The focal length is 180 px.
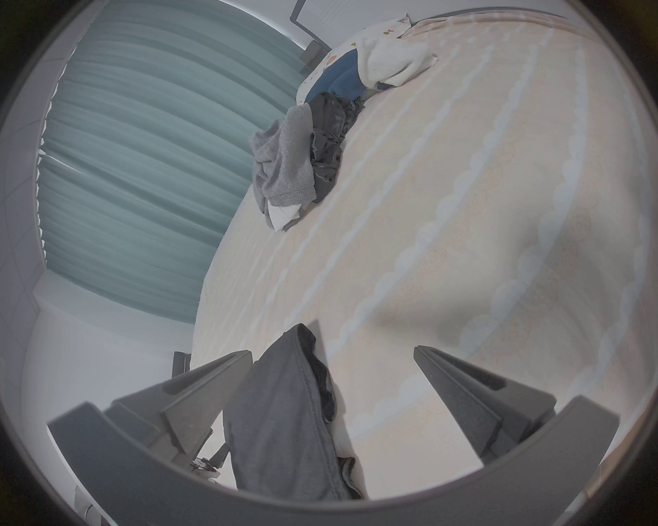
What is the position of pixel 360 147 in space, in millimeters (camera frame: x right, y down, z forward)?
(51, -185, 250)

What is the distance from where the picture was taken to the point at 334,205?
0.245 meters

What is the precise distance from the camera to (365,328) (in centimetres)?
14.9

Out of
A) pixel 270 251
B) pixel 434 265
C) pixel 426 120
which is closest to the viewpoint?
pixel 434 265

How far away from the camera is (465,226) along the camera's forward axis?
0.111 meters

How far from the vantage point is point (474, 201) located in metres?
0.109

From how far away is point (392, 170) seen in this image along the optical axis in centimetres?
18.4

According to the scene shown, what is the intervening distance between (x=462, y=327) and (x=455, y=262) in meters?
0.045

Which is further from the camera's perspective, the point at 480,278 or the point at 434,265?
the point at 434,265

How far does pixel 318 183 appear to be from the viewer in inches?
10.18

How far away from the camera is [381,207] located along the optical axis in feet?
0.592

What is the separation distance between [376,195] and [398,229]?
0.060 metres

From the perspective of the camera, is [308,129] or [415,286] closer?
[415,286]

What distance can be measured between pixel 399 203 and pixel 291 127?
0.705 feet

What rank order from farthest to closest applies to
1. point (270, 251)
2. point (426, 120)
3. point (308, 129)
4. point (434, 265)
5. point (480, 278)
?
point (270, 251)
point (308, 129)
point (426, 120)
point (434, 265)
point (480, 278)

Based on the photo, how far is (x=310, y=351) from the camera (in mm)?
172

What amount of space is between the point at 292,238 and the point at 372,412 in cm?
27.4

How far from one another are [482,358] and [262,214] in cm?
57.7

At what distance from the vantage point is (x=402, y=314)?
0.129 m

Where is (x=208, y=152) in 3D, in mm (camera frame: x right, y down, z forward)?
(-915, -846, 1060)

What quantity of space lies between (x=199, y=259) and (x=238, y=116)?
137.8 cm

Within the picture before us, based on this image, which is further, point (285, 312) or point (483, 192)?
point (285, 312)

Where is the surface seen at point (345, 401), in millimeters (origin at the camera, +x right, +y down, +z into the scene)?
(15, 123, 134)
